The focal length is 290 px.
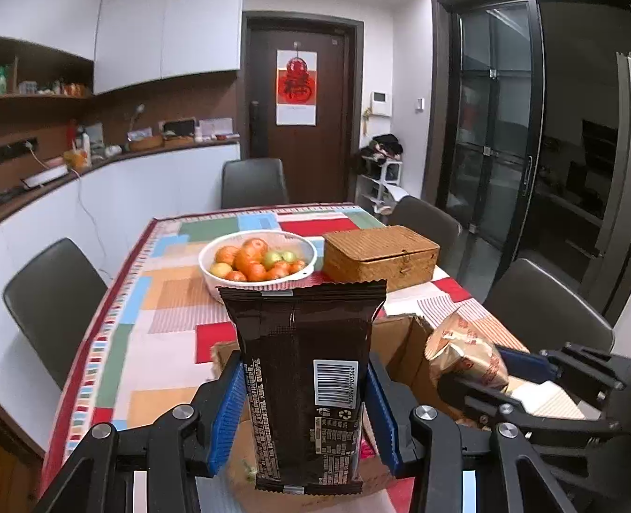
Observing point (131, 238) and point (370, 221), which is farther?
point (131, 238)

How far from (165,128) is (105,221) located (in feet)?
2.684

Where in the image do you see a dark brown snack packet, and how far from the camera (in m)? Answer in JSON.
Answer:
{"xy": [303, 379], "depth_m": 0.100}

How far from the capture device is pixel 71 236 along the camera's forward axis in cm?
99.9

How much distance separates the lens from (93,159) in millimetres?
1412

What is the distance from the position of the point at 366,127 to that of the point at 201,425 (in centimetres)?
250.1

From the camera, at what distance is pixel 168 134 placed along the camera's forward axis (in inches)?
67.77

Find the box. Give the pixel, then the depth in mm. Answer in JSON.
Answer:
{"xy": [401, 341], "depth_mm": 334}

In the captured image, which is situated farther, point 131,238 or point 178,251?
point 131,238

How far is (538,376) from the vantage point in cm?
12.6

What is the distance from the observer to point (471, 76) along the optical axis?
1.385 m

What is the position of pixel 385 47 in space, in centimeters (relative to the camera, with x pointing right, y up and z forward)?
(61.4, 181.6, 195.3)

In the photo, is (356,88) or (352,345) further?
(356,88)

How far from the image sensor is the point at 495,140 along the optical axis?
134.9 cm

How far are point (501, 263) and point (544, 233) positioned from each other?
33.2 centimetres

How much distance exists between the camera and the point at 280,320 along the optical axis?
0.334ft

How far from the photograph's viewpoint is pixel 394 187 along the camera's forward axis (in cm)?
217.5

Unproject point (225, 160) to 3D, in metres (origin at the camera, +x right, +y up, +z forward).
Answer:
(-0.589, 0.647, 1.785)

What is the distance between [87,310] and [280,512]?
0.822 metres
